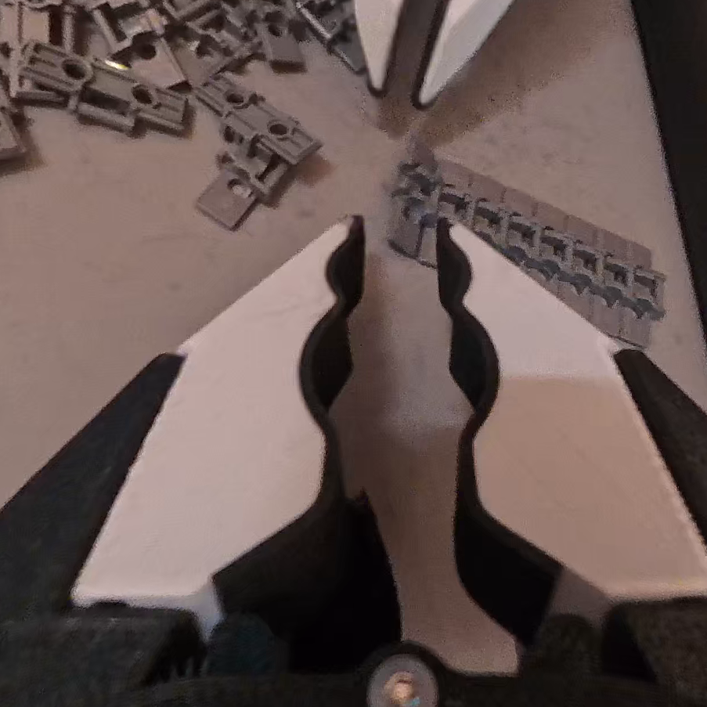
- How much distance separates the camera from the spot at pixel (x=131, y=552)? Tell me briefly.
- Roughly 7 cm from the viewpoint.
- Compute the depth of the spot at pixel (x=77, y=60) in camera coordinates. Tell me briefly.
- Roughly 16 cm from the viewpoint.
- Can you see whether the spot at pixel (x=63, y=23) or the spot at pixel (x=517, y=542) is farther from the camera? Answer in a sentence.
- My answer is the spot at pixel (x=63, y=23).
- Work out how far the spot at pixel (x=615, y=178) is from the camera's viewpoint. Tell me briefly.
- Close to 22 cm.
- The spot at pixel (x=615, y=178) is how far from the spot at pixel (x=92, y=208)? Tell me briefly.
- Roughly 17 cm in a straight line.
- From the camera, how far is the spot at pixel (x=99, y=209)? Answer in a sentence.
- It's 16 cm away.
